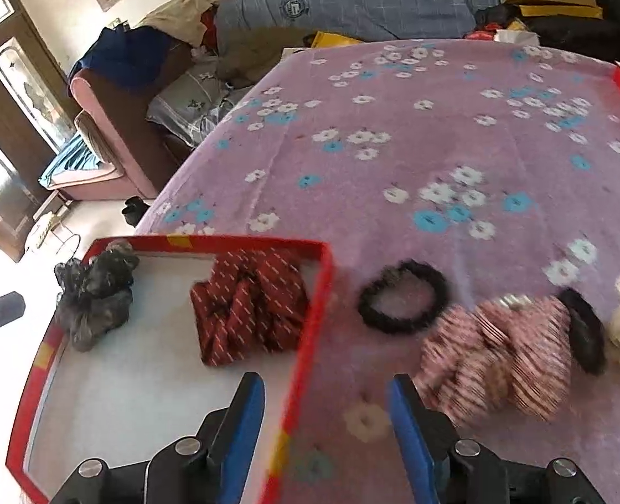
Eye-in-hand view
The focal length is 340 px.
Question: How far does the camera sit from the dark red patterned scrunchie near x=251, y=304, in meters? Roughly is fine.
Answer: 0.21 m

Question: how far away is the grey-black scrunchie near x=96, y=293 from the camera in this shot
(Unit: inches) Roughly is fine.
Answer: 10 in

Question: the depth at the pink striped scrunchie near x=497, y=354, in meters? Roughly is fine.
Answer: 0.15 m

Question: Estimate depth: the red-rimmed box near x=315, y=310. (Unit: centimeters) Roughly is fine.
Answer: 20 cm

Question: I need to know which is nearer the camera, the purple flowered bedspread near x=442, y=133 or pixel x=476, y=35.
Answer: the purple flowered bedspread near x=442, y=133

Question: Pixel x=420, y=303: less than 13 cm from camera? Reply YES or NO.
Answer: NO

